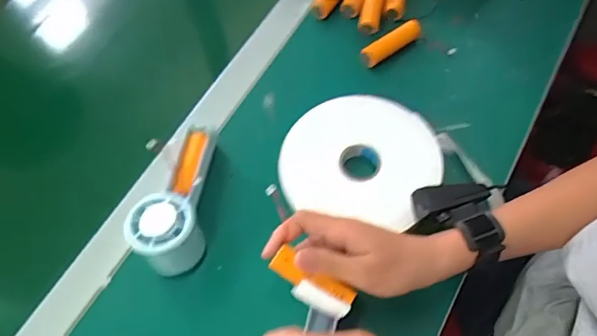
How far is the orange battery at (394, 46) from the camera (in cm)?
55.5
